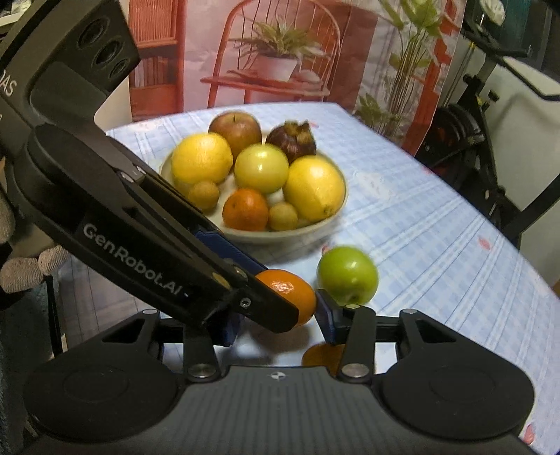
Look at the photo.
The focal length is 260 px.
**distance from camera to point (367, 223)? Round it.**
27 centimeters

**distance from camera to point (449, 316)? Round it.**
19 centimeters

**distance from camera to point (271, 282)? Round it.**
13 centimeters

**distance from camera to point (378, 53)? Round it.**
74 centimeters

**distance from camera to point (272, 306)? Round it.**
11 centimeters

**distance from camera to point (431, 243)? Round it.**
26 centimeters

